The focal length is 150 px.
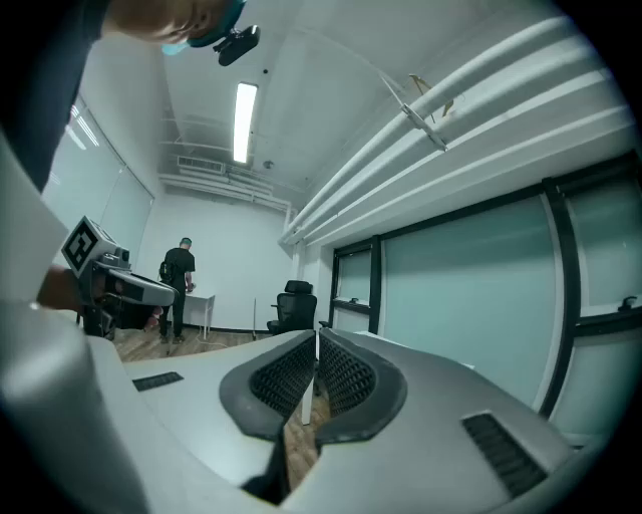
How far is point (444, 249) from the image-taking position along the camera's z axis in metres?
1.11

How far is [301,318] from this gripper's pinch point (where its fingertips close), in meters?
1.89

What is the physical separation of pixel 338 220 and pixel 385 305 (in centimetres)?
122.4

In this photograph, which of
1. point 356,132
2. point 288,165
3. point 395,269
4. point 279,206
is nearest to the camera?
point 395,269

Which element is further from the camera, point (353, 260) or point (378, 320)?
point (353, 260)

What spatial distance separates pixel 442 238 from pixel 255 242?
315.6 cm

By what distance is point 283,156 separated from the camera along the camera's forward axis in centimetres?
238.9

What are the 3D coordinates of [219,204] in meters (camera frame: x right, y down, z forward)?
(-2.160, -1.069, 2.788)

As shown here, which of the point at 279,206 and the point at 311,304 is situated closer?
the point at 311,304

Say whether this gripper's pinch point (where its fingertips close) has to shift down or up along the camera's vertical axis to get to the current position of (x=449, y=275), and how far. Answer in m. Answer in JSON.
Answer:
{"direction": "down", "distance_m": 0.124}

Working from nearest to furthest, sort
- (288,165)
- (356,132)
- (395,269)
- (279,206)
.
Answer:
(395,269), (356,132), (288,165), (279,206)

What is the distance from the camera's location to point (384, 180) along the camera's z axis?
111.3 centimetres

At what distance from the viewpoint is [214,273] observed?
2598 mm

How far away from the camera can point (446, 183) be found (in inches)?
33.36

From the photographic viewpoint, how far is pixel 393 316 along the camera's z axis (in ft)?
4.83

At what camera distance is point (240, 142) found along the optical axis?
1571 millimetres

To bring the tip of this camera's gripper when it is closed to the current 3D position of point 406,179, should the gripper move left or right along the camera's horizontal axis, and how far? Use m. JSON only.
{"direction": "right", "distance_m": 0.718}

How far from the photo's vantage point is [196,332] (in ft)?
7.03

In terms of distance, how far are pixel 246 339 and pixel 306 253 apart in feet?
6.67

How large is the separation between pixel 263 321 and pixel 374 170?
10.489ft

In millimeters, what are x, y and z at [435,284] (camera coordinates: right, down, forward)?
(1019, 267, 1142)

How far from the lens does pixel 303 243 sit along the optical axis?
3108 millimetres

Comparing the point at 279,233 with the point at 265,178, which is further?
the point at 279,233

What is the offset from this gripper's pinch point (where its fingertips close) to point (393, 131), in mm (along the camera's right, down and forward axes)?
(433, -776, 584)

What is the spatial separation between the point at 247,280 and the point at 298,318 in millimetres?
1653

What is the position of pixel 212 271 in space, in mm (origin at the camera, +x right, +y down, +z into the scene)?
(-2121, 333, 2585)

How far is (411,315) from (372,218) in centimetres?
106.5
